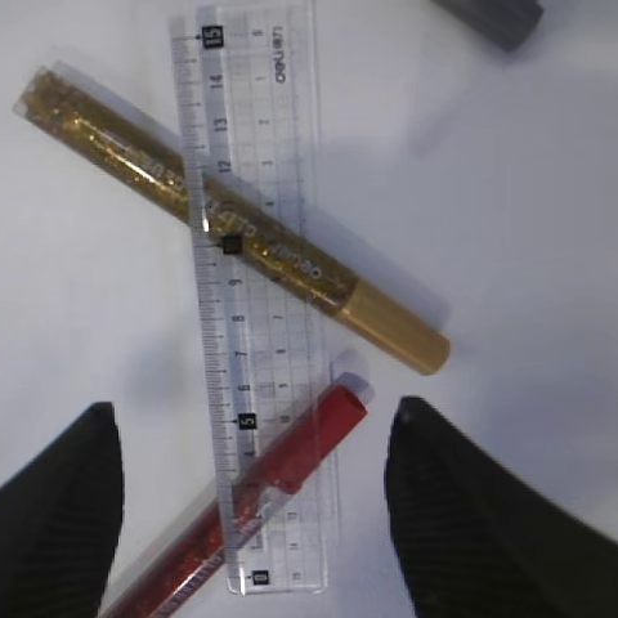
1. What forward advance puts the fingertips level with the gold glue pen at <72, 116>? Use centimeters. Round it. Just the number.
7
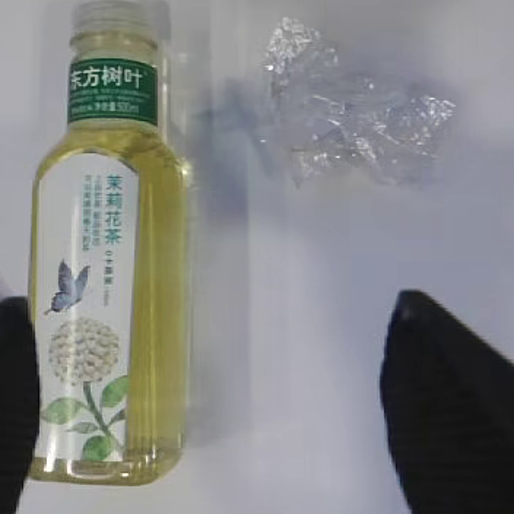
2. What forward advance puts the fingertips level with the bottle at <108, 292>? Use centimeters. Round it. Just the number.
14
